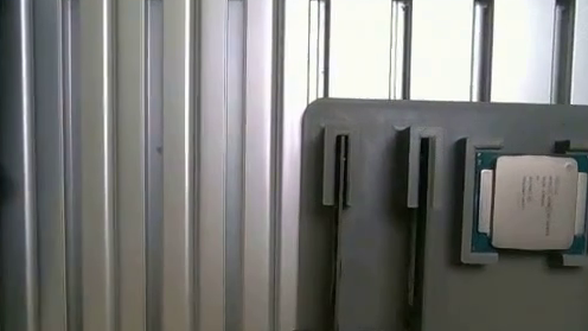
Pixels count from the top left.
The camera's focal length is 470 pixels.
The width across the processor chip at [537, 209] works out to 3.8 cm.
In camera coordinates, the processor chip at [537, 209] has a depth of 20.9 cm.
